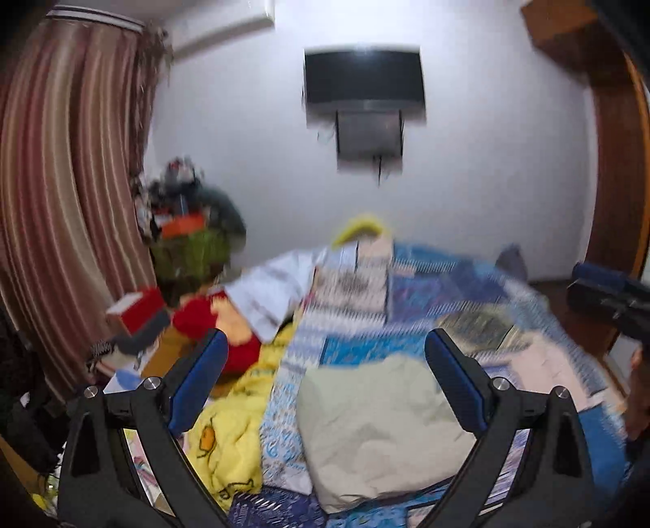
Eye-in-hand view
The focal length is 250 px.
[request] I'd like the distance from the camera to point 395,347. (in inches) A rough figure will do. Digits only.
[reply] 21
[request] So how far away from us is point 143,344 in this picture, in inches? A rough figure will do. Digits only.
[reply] 29
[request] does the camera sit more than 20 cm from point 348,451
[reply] Yes
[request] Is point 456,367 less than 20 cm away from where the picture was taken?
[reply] Yes
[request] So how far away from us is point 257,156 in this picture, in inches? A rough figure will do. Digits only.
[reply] 60
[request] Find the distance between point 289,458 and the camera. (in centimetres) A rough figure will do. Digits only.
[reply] 30
